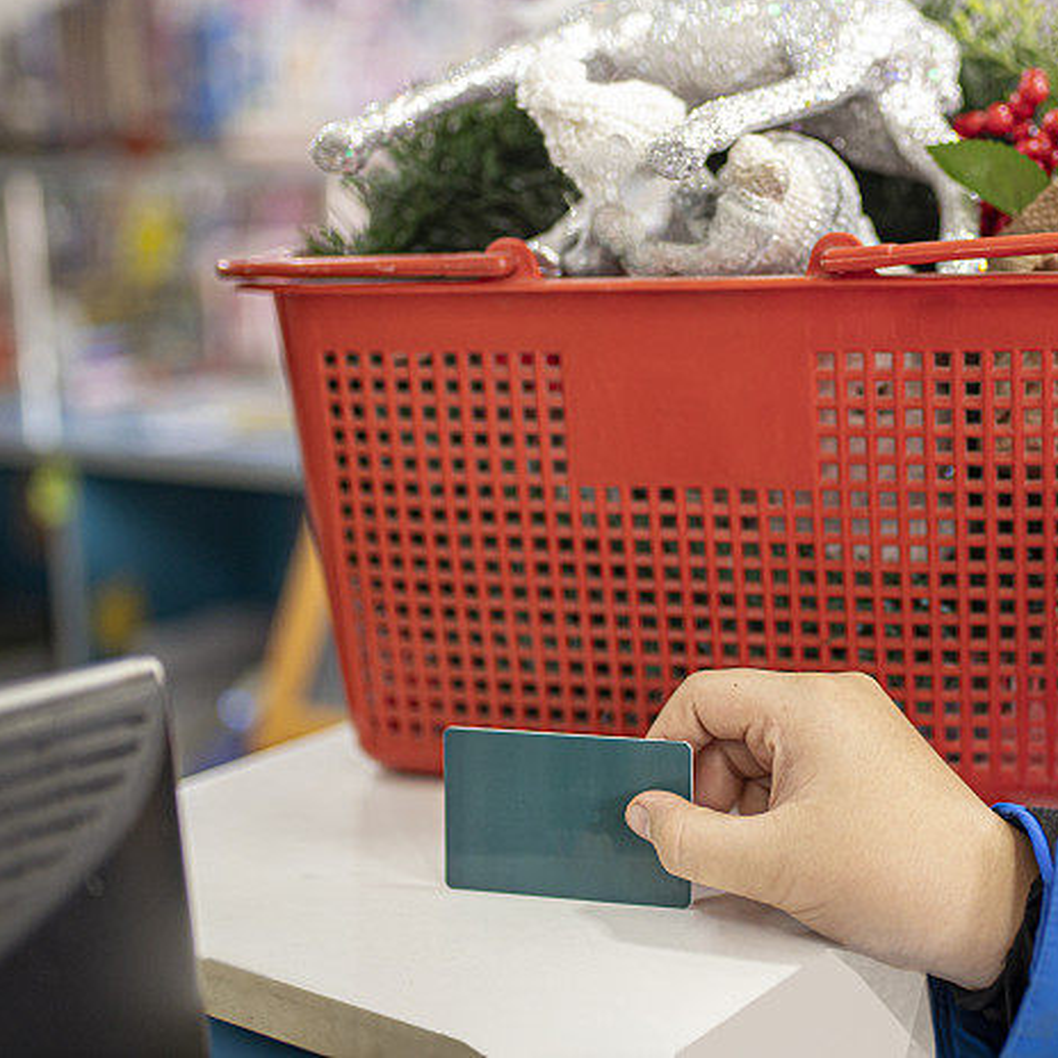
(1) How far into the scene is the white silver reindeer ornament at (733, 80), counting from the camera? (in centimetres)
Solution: 94.1 cm
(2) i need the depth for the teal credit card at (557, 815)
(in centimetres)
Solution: 85.7 cm
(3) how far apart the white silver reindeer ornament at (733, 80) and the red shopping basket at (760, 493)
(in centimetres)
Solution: 18.3 cm
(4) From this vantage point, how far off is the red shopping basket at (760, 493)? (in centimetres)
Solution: 89.6 cm
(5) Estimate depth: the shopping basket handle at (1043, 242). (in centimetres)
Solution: 81.7 cm
